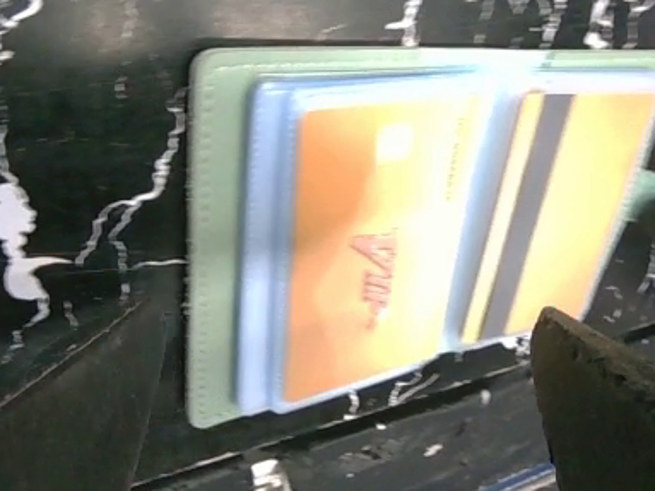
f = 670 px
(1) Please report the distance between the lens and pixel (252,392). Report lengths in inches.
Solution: 7.4 inches
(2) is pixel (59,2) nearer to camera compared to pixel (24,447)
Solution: No
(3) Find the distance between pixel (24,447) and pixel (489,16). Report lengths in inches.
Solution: 5.8 inches
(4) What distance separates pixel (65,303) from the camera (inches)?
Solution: 6.2 inches
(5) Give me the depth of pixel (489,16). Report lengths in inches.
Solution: 6.8 inches
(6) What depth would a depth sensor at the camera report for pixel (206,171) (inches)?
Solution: 6.1 inches
